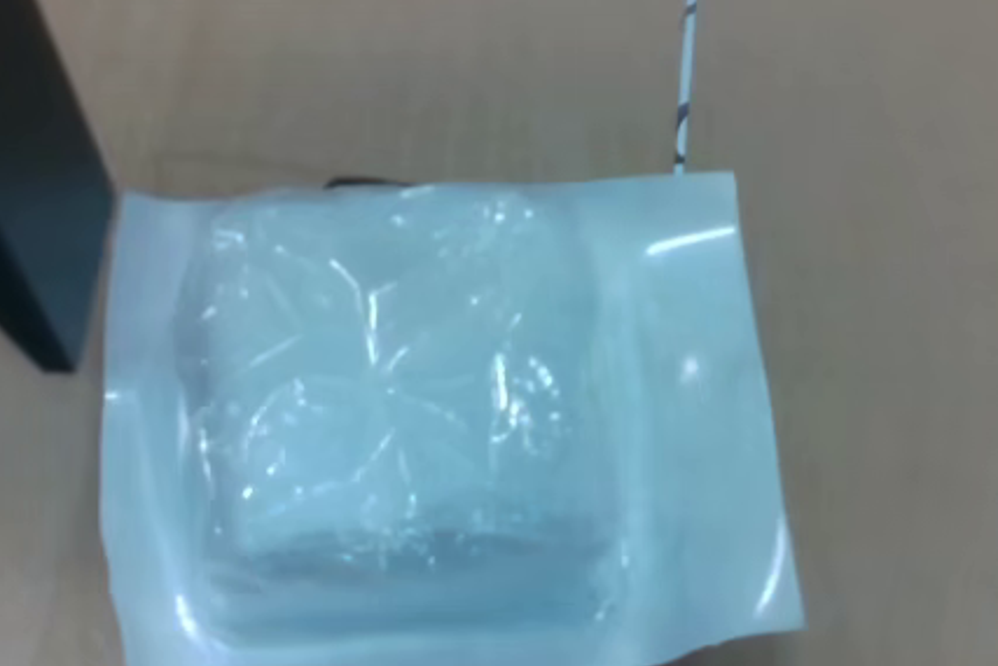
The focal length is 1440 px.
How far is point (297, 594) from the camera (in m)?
0.171
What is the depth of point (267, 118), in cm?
21.5
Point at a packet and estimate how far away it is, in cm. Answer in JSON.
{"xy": [442, 438], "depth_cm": 17.1}
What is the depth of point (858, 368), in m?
0.204
